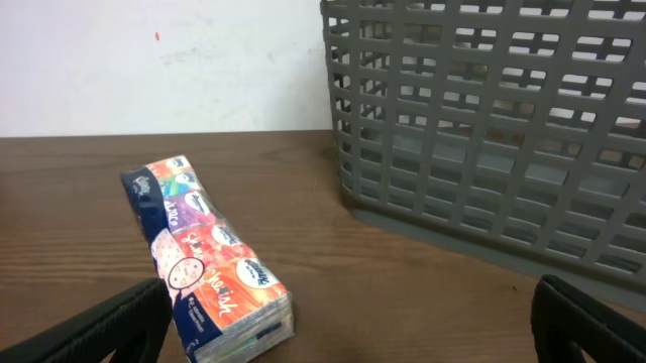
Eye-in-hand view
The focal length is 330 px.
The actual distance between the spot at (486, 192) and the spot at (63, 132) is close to 70 cm.
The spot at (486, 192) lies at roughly 28 cm from the camera.
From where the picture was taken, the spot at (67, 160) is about 52 cm away.
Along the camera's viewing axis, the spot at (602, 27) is 19 cm out.
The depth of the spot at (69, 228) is 38 cm.
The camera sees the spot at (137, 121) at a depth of 60 cm.
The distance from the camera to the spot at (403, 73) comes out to 27 cm.
